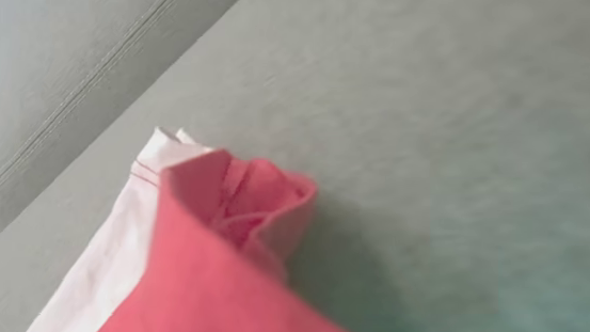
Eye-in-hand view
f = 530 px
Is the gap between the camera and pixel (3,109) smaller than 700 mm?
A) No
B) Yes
B)
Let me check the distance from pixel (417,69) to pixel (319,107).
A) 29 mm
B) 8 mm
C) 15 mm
A)
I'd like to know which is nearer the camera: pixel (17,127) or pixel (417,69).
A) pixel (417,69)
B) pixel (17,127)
A)
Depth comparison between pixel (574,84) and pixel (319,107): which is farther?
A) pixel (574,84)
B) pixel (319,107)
B)
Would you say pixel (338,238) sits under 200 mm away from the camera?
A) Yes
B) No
A)
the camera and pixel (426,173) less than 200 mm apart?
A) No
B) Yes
B)
